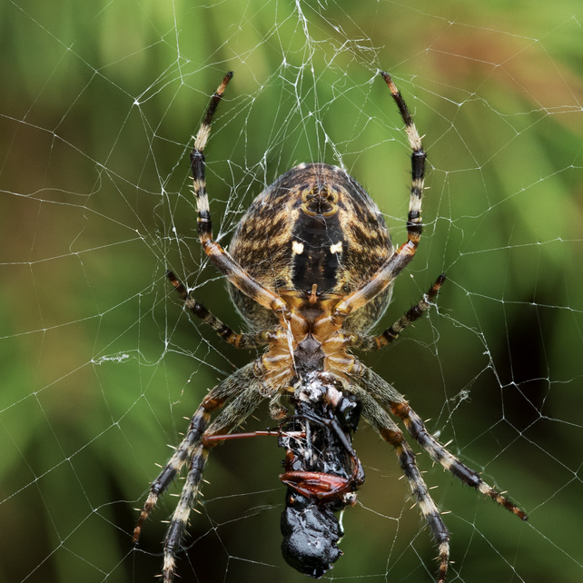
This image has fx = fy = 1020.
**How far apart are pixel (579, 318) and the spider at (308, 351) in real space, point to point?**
15 mm

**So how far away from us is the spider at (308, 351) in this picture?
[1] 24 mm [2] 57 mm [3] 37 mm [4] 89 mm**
[2]

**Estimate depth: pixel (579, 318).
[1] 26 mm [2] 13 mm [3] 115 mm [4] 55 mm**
[4]

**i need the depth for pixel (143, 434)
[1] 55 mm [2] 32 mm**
[1]

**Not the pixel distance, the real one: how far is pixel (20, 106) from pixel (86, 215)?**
7 mm

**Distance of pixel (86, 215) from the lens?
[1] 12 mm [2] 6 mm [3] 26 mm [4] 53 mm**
[4]

